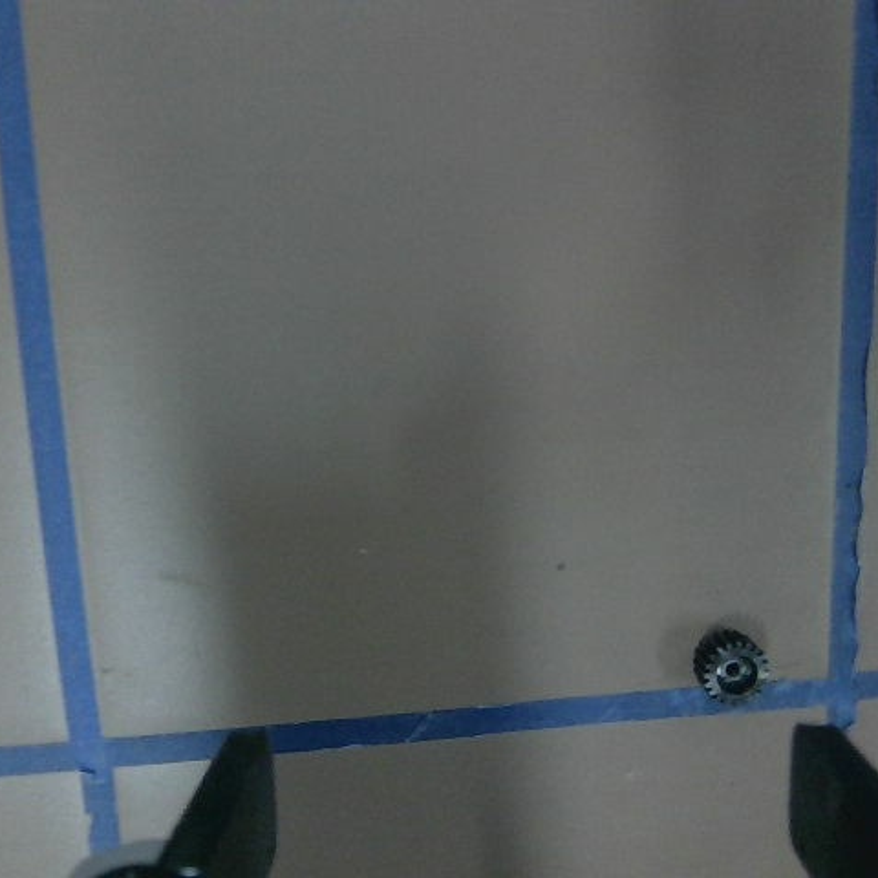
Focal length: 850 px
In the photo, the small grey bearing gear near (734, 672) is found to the right of the gripper.
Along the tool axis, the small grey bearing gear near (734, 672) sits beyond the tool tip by 4.3 inches.
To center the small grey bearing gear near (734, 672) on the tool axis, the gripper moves 2.9 inches right and 1.1 inches down.
